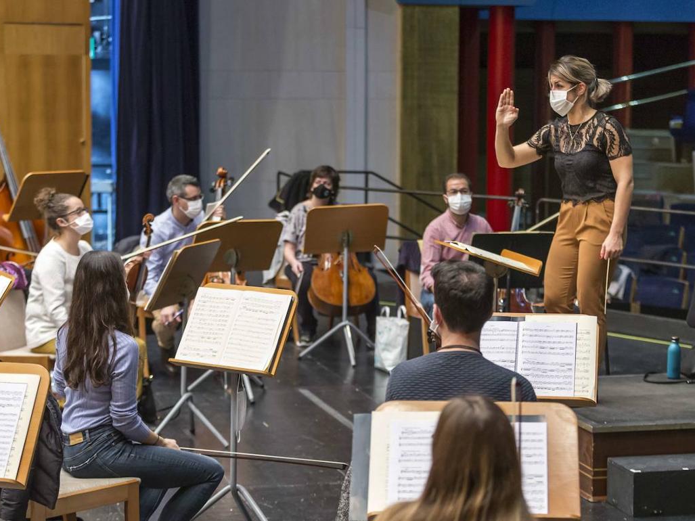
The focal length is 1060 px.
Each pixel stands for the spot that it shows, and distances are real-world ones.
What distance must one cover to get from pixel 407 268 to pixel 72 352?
129 inches

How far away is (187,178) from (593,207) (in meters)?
2.49

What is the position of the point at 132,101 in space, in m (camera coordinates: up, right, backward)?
(1.32, -1.78, -8.72)

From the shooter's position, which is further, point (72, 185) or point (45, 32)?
point (45, 32)

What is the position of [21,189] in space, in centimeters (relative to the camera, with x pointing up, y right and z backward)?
(39, -179, -577)

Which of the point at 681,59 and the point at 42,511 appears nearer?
the point at 42,511

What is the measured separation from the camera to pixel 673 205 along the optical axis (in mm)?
8847

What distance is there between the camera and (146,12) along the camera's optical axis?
8663 millimetres

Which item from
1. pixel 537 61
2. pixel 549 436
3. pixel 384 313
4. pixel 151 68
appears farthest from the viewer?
pixel 537 61

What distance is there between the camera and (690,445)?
3.97m

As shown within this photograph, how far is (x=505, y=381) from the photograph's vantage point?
2.61m

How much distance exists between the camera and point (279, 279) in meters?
6.74

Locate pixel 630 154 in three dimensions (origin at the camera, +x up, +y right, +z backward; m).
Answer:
(0.40, 1.07, -4.02)

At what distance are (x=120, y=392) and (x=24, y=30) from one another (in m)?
6.78

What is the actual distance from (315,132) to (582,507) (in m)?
6.12

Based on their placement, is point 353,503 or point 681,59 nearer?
point 353,503

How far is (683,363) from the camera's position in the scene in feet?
15.4

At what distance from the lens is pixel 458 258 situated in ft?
18.7

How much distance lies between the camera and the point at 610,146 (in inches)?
158

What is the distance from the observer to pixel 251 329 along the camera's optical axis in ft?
11.6

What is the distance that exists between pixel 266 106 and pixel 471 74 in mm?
2186

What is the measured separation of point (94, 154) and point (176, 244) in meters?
4.95

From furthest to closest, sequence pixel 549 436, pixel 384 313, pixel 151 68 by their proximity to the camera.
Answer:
pixel 151 68 → pixel 384 313 → pixel 549 436
